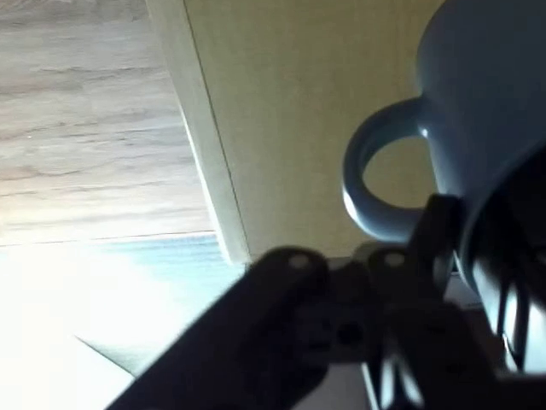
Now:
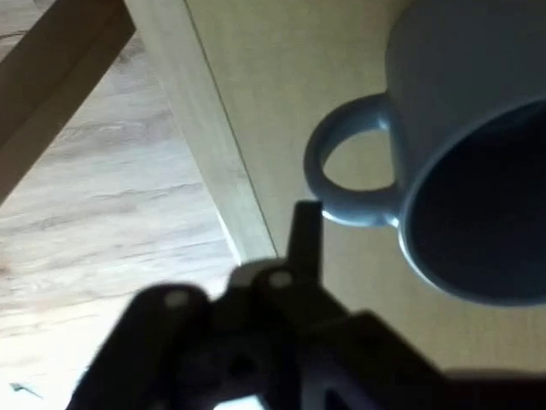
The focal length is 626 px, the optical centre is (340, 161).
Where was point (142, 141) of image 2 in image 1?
[92, 18]
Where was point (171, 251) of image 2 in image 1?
[114, 134]
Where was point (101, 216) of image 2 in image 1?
[45, 91]
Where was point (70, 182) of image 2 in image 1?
[16, 52]
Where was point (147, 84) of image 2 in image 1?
out of view
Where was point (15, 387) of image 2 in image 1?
out of view
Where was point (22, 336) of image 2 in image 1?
out of view
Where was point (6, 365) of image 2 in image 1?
out of view
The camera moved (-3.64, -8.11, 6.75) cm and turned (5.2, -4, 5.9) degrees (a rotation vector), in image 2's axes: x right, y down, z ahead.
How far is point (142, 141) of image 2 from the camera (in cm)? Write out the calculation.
Same point in image 1: (92, 18)
Lens distortion: small
With the camera's turn undone = (92, 18) rotated by (-5.2, 4, -5.9) degrees = (134, 102)
Parallax in y = 102 - 141 = -39 px
Pixels from centre = 102 - 161 = -59 px
Depth = (focal length * move down - pixels from centre * move ahead) / parallax = (626 * (-8.11) - (-59) * 6.75) / (-39) = (-5076.86 - (-398.25)) / (-39) = -4678.61 / (-39) = 120.0 cm
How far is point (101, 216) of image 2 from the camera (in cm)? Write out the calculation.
Same point in image 1: (45, 91)
Lens distortion: small
With the camera's turn undone = (45, 91) rotated by (-5.2, 4, -5.9) degrees = (95, 177)
Parallax in y = 177 - 216 = -39 px
Pixels from centre = 177 - 161 = 16 px
Depth = (focal length * move down - pixels from centre * move ahead) / parallax = (626 * (-8.11) - 16 * 6.75) / (-39) = (-5076.86 - 108) / (-39) = -5184.86 / (-39) = 132.9 cm
